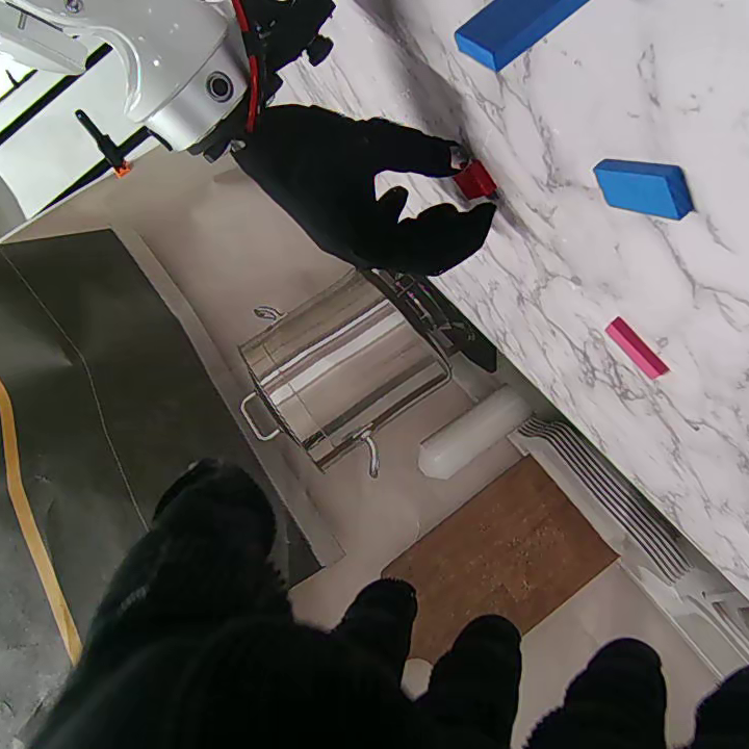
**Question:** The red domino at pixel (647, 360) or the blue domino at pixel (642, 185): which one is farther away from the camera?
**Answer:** The red domino is farther.

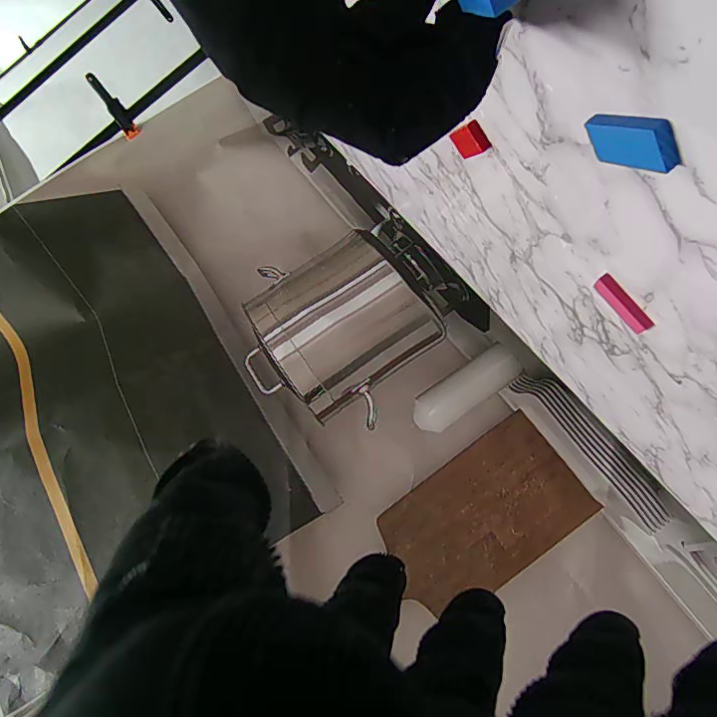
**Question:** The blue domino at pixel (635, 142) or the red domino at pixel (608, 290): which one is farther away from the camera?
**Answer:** The red domino is farther.

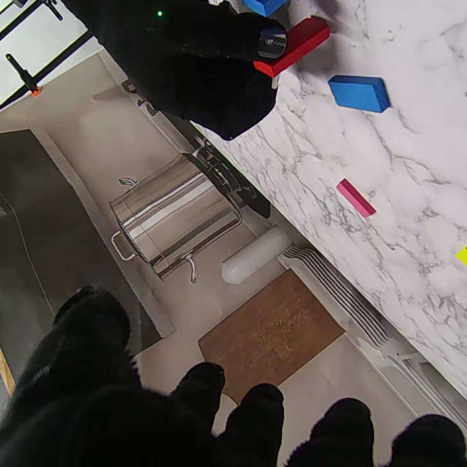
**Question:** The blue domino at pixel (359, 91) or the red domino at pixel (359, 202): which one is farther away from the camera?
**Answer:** The red domino is farther.

